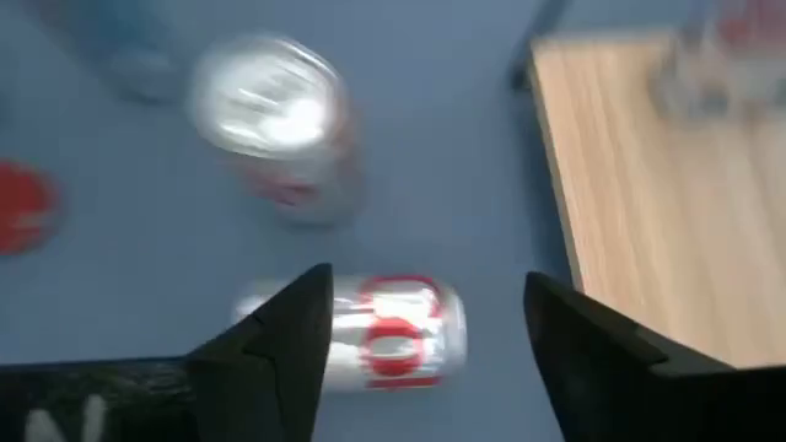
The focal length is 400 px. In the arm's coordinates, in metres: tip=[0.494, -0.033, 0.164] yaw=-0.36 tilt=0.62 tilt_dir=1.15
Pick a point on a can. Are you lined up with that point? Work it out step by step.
Can: pixel (382, 332)
Spot straight below the gripper: (411, 309)
Offset right in the image ≈ -0.016 m
Offset up in the image ≈ -0.011 m
Image right, in the arm's axes = (cos(yaw), sin(yaw)) = (cos(-0.36), sin(-0.36)) = (0.936, -0.352)
Image up, in the arm's axes = (-sin(yaw), cos(yaw)) = (0.352, 0.936)
Move = offset right × image right + offset up × image up = -0.016 × (0.936, -0.352) + (-0.011) × (0.352, 0.936) = (-0.019, -0.005) m
Target = tip + move = (0.494, -0.033) + (-0.019, -0.005) = (0.475, -0.038) m
Length of the move = √((-0.019)² + (-0.005)²) = 0.01965 m
Lined up (within 0.02 m)? 0.01965 < 0.02, so yes
